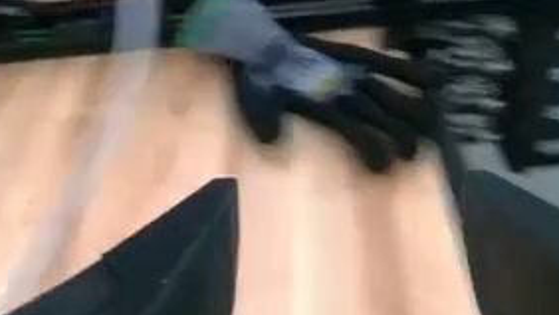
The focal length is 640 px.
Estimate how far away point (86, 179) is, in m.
0.43
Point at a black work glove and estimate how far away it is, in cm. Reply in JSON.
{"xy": [379, 117], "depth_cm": 43.6}
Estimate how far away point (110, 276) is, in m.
0.07
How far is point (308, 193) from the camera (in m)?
0.41
